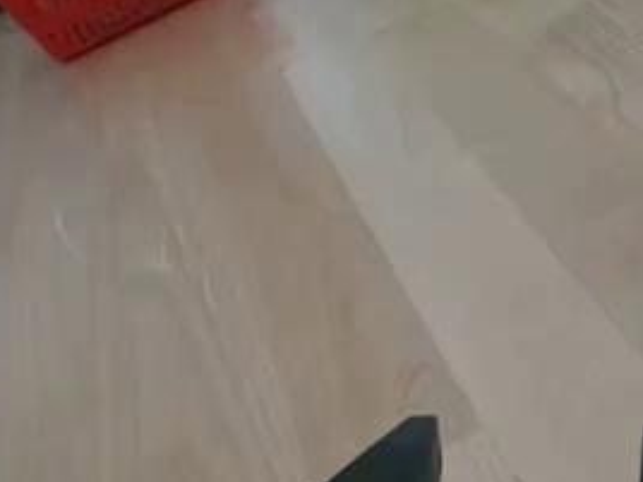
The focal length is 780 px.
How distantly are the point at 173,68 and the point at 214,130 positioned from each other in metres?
0.09

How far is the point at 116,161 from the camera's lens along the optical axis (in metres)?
0.40

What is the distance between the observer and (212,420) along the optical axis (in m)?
0.24

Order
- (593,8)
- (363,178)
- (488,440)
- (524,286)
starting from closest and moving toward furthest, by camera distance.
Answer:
(488,440)
(524,286)
(363,178)
(593,8)

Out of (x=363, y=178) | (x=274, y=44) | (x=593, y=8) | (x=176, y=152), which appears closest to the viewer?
(x=363, y=178)

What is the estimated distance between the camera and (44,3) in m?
0.50

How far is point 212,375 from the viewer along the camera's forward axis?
0.848ft

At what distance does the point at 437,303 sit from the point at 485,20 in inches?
7.15

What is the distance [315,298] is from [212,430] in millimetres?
55

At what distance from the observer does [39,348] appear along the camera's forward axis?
306 millimetres

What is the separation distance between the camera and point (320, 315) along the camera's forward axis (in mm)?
259

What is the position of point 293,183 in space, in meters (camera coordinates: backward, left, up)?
(-0.325, 0.009, 0.023)

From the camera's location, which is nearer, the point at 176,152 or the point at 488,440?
the point at 488,440

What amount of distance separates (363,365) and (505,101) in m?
0.14

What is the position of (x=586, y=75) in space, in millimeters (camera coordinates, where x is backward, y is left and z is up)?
(-305, -107, 67)

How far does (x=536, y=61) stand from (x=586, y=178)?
0.09m

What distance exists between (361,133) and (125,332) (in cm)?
12.3

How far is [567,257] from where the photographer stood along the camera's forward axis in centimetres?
23.5

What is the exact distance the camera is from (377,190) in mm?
299

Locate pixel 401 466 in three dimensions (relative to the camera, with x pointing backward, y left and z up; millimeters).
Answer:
(-85, -9, -25)

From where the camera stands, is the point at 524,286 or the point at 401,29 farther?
the point at 401,29

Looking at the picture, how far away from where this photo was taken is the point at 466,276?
246 mm

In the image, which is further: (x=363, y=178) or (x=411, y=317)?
(x=363, y=178)
